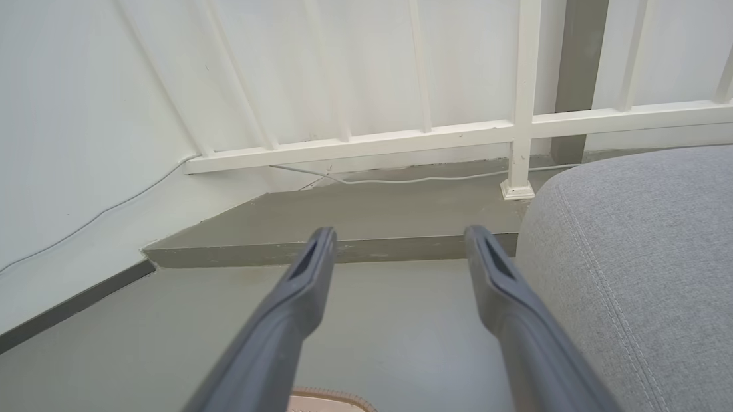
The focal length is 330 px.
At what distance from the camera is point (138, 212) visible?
88.1 cm

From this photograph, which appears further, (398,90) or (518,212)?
(398,90)

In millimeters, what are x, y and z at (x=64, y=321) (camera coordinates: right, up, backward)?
(-795, -305, -864)

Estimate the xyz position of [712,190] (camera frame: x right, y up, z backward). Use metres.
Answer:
(0.320, 0.015, -0.270)

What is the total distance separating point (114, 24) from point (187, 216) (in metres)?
0.49

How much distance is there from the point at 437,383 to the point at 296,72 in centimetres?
83.7

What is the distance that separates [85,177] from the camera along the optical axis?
78.7 centimetres

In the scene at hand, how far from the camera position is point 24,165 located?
0.72m

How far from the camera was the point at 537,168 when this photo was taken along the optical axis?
831 mm

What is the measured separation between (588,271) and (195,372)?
0.71 metres

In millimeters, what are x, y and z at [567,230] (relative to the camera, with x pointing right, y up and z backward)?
(211, -26, -326)

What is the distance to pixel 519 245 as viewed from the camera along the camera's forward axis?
18.04 inches

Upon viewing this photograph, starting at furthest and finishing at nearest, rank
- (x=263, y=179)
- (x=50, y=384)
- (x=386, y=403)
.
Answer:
(x=263, y=179), (x=50, y=384), (x=386, y=403)

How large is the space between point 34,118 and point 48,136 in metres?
0.04

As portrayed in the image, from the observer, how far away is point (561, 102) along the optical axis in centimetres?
81.4

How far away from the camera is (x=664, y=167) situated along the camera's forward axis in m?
0.32

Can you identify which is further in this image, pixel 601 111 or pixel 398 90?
pixel 398 90

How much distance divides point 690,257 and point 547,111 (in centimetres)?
74.6

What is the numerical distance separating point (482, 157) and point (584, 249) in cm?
69.0

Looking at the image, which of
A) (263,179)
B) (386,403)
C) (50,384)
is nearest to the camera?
(386,403)

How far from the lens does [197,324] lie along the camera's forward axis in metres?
0.76

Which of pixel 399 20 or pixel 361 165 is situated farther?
pixel 361 165

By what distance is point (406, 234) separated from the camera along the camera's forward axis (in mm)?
732
